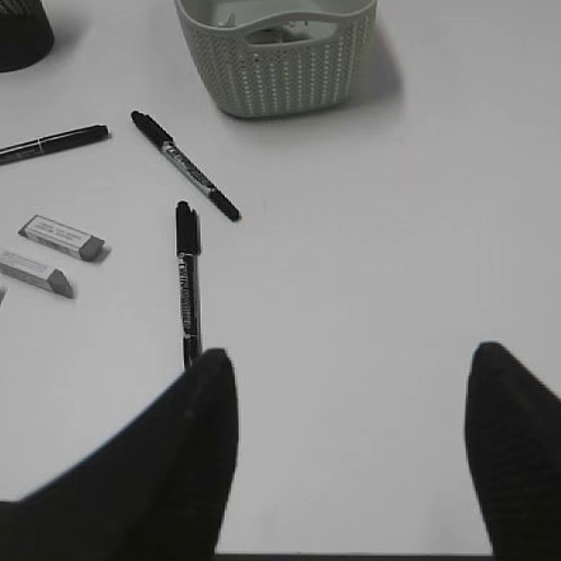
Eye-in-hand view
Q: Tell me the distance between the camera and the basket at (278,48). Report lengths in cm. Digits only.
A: 45.1
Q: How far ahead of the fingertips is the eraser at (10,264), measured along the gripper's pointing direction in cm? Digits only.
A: 27.1
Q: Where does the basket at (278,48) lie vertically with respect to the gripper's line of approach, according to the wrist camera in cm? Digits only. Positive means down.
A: -2.7
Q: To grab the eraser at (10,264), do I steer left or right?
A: left
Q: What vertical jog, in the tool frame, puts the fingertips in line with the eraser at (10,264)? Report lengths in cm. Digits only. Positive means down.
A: 9.4
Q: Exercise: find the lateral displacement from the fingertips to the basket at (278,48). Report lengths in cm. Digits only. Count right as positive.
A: -4.8
